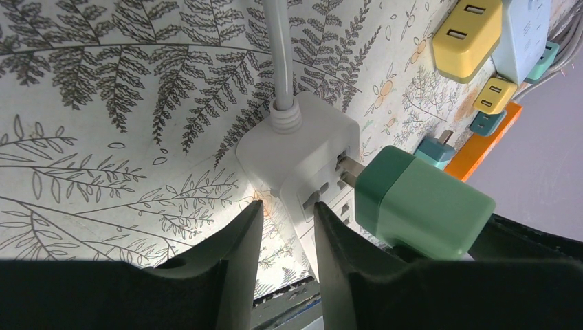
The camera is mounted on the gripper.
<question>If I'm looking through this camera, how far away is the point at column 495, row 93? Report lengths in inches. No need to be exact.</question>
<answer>Looks like 14 in.</answer>
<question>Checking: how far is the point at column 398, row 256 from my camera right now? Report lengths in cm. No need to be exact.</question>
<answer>Looks like 12 cm.</answer>
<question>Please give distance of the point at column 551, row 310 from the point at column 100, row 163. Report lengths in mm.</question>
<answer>It comes to 111 mm.</answer>
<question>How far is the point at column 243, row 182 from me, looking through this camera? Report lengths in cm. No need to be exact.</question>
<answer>The point at column 243, row 182 sits about 15 cm away.</answer>
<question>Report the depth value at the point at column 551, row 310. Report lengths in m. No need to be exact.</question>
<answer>It's roughly 0.03 m from the lens.</answer>
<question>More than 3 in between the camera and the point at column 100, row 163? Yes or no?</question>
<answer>yes</answer>
